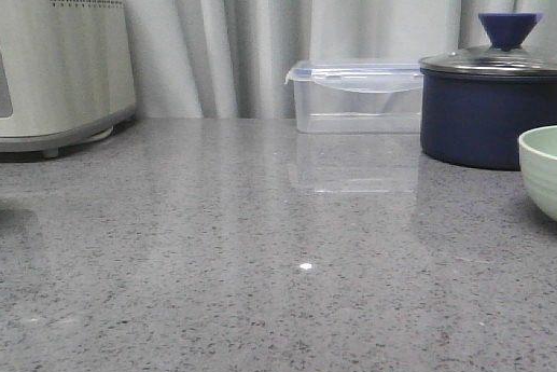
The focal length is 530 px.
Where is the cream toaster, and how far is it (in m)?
(66, 78), 0.519 m
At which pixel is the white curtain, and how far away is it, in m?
(195, 58), 0.788 m
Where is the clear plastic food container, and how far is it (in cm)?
(309, 79), 61.9 cm
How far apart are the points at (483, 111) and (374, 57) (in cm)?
37.0
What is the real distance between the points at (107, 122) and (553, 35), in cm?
59.3
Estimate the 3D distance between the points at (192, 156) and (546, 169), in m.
0.569
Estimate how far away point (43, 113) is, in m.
0.503
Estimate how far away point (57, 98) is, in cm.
51.1
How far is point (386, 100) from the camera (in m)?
0.782
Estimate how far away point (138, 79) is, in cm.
72.7
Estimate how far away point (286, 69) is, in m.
0.763
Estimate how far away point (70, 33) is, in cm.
52.2
